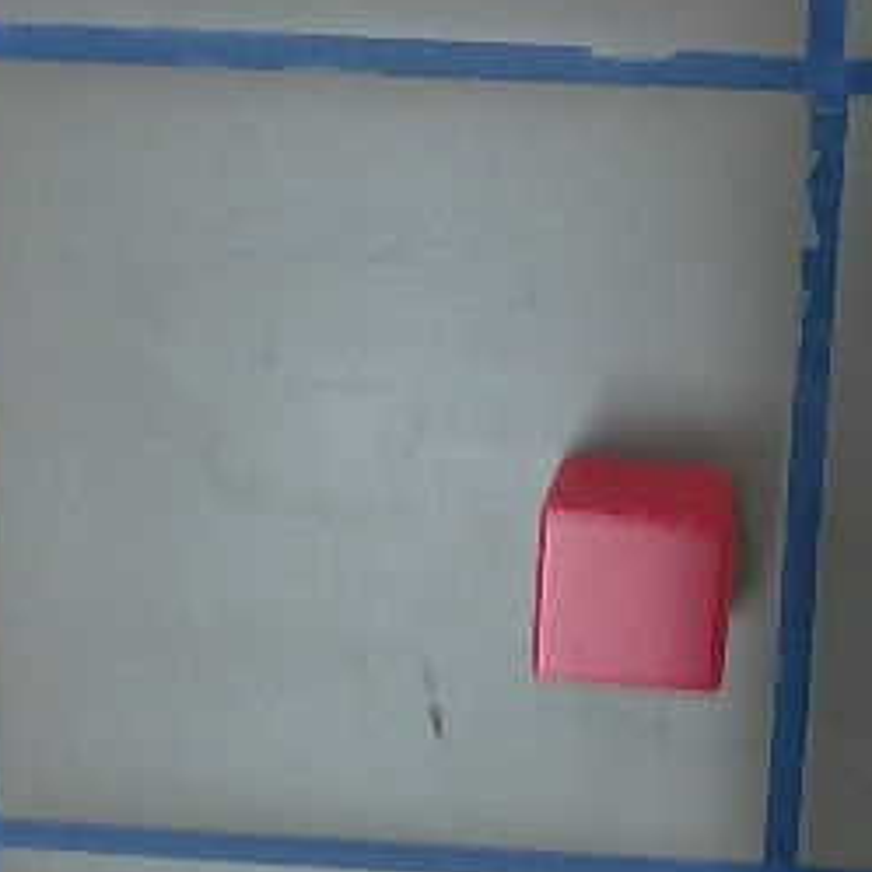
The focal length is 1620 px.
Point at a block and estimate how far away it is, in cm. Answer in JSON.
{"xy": [639, 534], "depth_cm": 40.9}
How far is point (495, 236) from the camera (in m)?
0.444
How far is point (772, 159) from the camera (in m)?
0.435
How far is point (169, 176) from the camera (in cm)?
44.3
